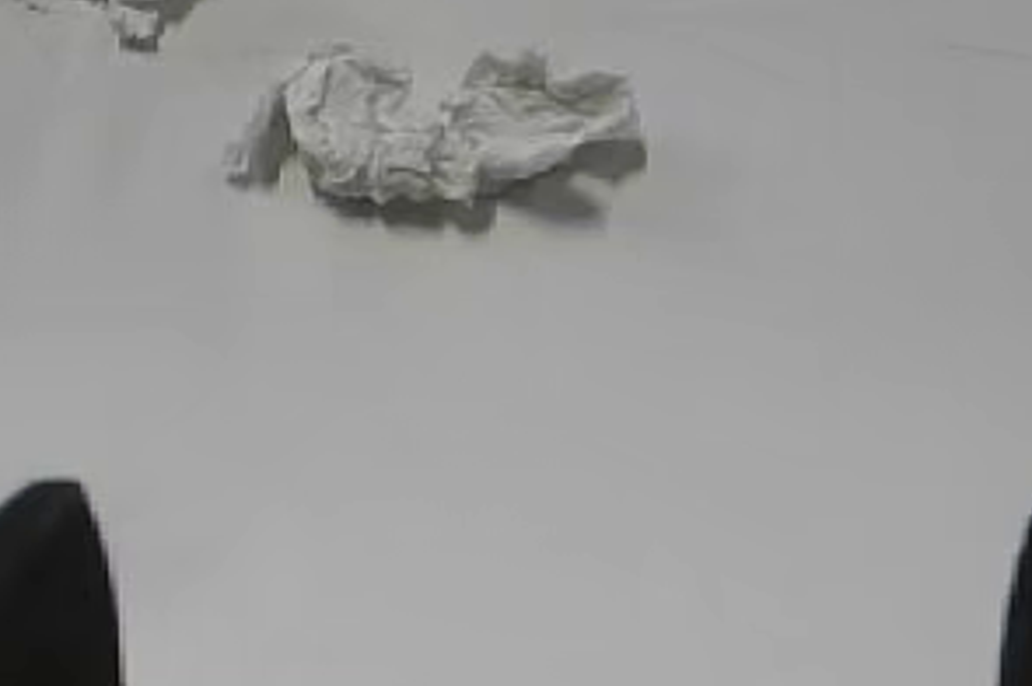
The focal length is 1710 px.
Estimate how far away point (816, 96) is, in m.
0.445
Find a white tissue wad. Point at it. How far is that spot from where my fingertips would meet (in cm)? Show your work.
Where the fingertips would meet: pixel (575, 614), depth ≈ 12.1 cm
White tissue wad: pixel (348, 117), depth ≈ 40.7 cm
Forward = object depth − fingertip depth = 40.7 − 12.1 = 28.6 cm
Right of the fingertips ≈ -5.7 cm
Down from the fingertips ≈ -5.8 cm
Total distance = √(forward² + right² + down²) = √(28.6² + (-5.7)² + (-5.8)²) = 29.7 cm
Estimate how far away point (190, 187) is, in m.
0.404
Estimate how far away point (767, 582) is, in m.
0.354
